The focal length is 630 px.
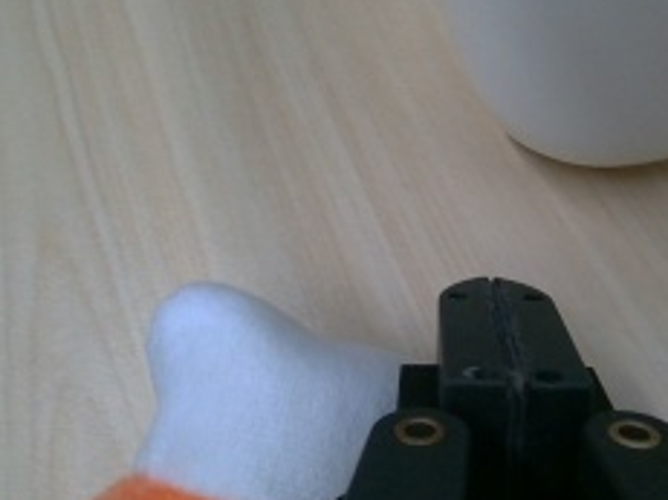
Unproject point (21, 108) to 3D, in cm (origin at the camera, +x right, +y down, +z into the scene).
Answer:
(-8.9, -4.0, 19.8)

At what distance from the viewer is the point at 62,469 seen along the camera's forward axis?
0.461ft

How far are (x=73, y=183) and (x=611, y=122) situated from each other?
0.448 ft

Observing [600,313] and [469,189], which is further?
[469,189]

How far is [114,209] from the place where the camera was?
0.171 meters

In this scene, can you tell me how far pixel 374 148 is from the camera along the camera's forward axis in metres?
0.158

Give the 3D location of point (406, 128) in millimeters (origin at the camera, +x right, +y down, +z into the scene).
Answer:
(19, -30, 159)

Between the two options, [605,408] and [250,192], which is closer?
[605,408]

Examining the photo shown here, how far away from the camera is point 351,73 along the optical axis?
6.79 inches

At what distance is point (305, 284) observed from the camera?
0.146 m

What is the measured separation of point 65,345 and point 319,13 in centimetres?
11.2

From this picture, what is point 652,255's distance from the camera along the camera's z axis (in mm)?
126

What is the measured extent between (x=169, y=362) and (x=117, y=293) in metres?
0.049

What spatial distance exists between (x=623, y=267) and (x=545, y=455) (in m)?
0.069

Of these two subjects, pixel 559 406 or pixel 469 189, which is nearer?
pixel 559 406

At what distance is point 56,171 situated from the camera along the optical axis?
18.2 cm

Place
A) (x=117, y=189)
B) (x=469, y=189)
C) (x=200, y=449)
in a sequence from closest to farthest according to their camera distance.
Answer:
(x=200, y=449) < (x=469, y=189) < (x=117, y=189)

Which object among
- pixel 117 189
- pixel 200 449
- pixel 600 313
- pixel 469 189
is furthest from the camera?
pixel 117 189

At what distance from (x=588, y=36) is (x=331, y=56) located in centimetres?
8.8

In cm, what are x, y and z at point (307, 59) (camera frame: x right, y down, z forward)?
(-0.6, -5.2, 17.9)

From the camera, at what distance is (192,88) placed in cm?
18.5

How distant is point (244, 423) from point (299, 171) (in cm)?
7.8

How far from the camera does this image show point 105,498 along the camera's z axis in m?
0.106
